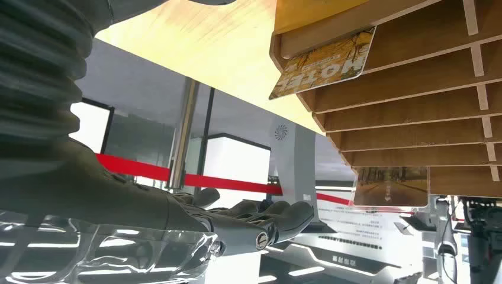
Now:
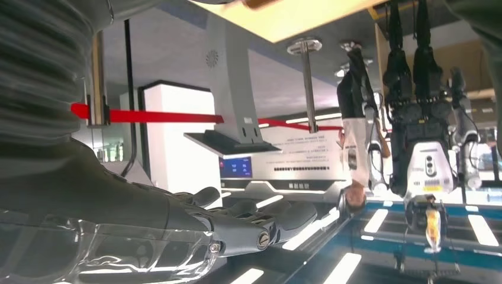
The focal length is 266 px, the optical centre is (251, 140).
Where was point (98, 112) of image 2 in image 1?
[177, 176]
